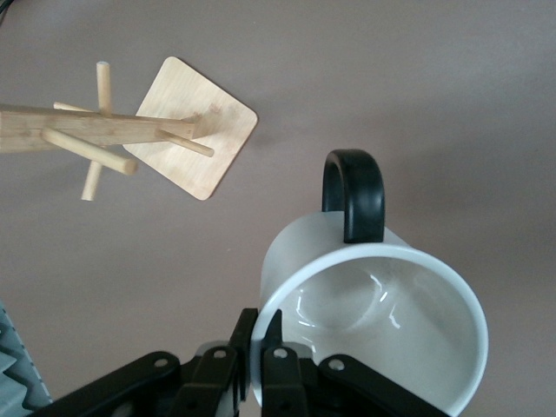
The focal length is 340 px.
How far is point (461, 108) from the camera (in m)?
0.477
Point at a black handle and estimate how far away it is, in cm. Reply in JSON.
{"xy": [352, 180], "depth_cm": 12.9}
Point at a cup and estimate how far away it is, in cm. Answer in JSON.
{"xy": [356, 293], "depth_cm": 20.9}
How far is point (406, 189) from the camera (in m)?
0.510
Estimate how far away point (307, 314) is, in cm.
21.5
